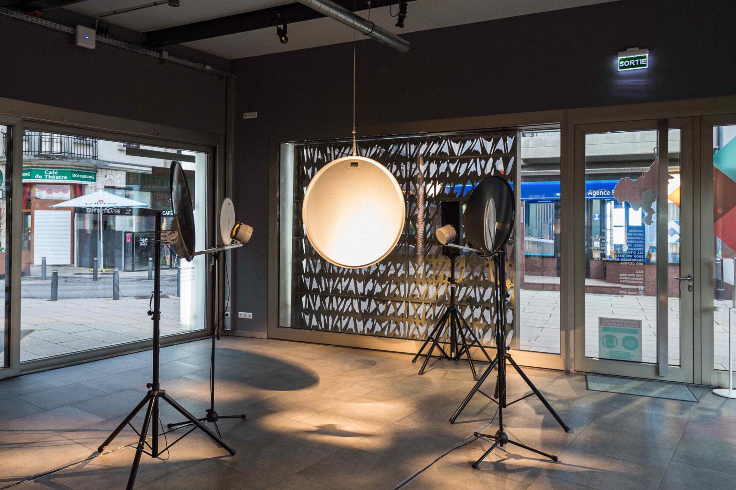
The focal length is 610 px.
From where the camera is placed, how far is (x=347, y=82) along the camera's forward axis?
22.8 feet

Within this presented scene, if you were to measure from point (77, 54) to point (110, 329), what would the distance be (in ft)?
9.42

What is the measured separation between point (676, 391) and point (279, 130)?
488cm

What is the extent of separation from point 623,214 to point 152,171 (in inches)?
191

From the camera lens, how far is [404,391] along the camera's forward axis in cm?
524

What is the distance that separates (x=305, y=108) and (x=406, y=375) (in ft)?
10.9

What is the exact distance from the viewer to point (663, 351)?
229 inches

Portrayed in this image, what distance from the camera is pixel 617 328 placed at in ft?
19.7

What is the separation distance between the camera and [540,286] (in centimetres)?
629

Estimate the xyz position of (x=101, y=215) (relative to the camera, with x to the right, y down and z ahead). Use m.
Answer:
(-2.81, -0.31, 6.15)

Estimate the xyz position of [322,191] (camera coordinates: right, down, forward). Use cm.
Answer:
(-23, -27, 306)

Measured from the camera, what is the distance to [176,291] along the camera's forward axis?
7175 millimetres

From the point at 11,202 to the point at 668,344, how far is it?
19.8ft

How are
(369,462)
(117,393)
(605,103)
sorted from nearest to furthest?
(369,462), (117,393), (605,103)

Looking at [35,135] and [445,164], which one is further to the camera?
[445,164]

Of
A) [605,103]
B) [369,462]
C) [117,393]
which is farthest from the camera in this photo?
[605,103]

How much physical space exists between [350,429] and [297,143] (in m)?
4.03

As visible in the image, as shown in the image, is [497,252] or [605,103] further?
[605,103]

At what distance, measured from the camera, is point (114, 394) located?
4.84 m

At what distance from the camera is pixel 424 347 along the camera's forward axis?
6.43 meters

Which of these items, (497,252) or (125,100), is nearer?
(497,252)

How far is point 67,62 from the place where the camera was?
556cm

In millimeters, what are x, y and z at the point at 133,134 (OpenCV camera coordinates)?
(-2538, -1194, 6331)
